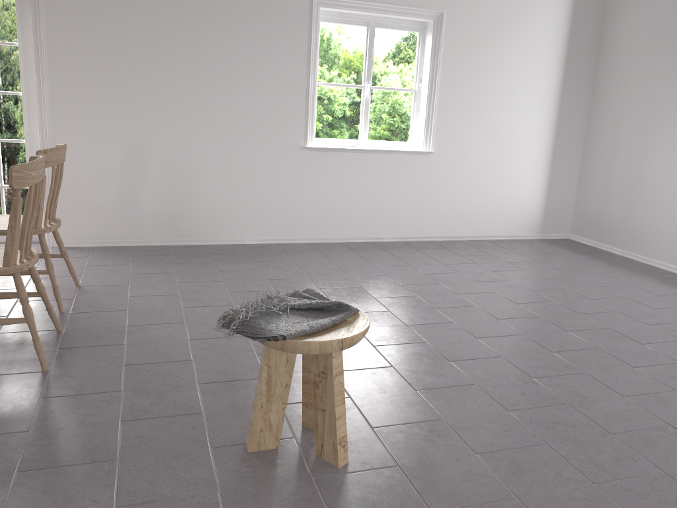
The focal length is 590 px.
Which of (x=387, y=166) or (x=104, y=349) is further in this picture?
(x=387, y=166)

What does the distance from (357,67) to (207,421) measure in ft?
12.7

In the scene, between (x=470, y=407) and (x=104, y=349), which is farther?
(x=104, y=349)

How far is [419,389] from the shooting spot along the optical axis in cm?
259

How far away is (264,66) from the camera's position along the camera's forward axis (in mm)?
4821

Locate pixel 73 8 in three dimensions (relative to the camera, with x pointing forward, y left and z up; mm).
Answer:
(4305, 1944, 1799)

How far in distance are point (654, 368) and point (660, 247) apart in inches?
101

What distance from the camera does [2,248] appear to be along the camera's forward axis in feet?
9.07

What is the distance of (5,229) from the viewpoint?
3145 mm

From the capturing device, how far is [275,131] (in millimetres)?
4978

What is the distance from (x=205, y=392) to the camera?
2.45 meters

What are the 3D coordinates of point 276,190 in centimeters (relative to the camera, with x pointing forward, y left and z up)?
(511, 54, 56)

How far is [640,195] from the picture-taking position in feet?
17.4

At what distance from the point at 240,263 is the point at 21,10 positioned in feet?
8.17

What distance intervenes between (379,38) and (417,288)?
2491 mm

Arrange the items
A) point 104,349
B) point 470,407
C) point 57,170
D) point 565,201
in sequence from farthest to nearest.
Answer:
point 565,201, point 57,170, point 104,349, point 470,407

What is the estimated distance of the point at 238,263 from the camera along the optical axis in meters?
4.48

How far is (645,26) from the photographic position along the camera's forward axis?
5.22 meters

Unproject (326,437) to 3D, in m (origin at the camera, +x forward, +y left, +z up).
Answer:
(2.00, 0.04, -0.63)

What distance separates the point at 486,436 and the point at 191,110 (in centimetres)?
357

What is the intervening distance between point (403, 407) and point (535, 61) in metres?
4.32

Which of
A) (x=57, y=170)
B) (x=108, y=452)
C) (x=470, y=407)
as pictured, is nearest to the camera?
(x=108, y=452)

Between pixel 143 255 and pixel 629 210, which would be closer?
pixel 143 255
